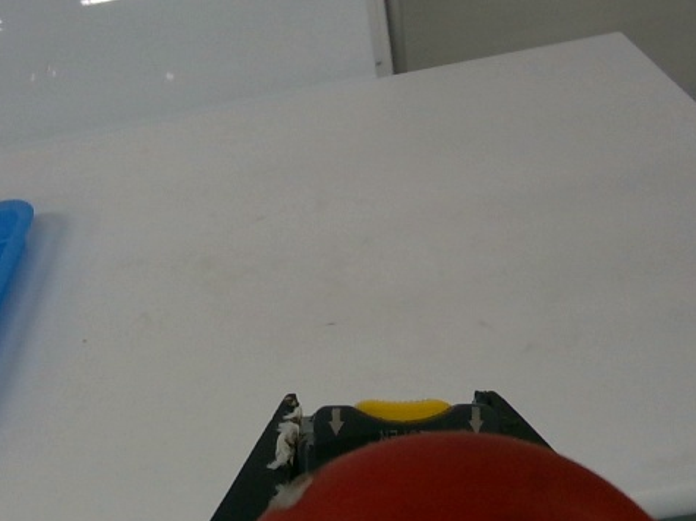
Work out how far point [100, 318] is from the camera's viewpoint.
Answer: 0.448 m
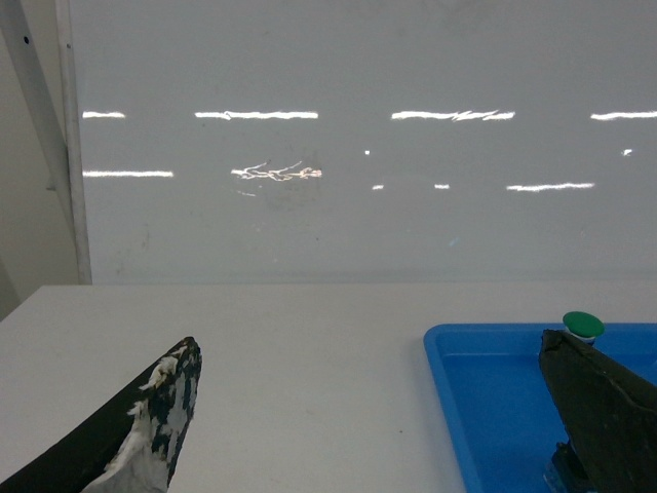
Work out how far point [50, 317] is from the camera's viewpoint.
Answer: 0.567 m
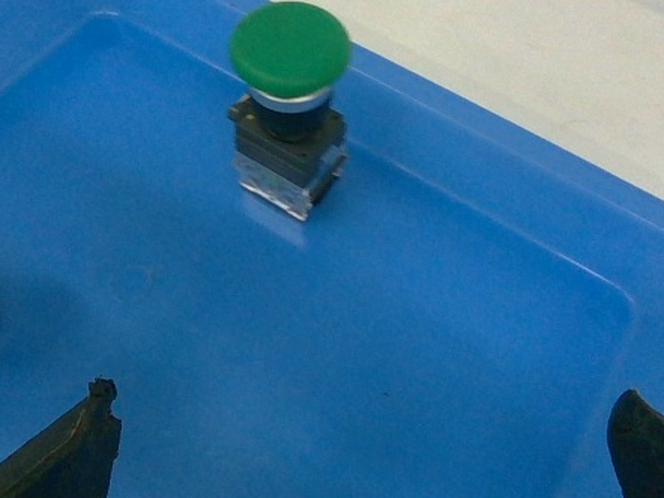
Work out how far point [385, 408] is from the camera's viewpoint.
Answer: 0.209 m
